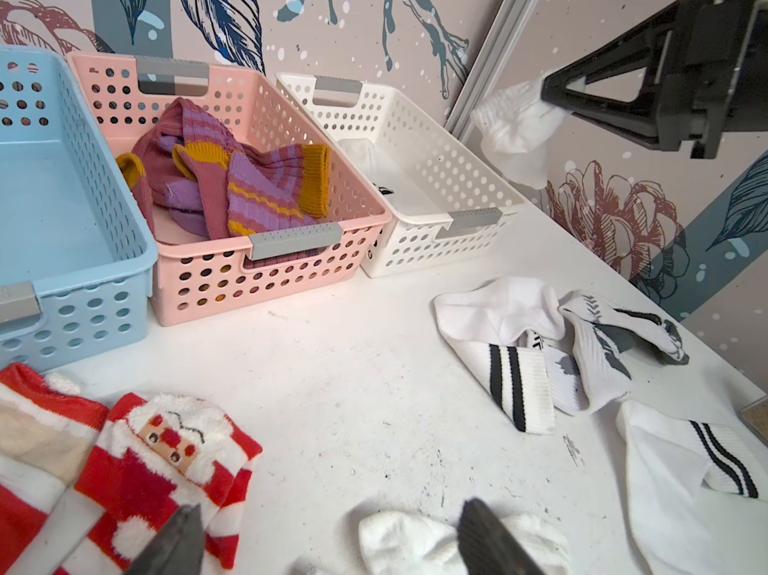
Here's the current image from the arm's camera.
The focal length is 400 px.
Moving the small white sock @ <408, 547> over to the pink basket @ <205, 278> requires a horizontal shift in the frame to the left.
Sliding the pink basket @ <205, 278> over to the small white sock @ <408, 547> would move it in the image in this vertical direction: down.
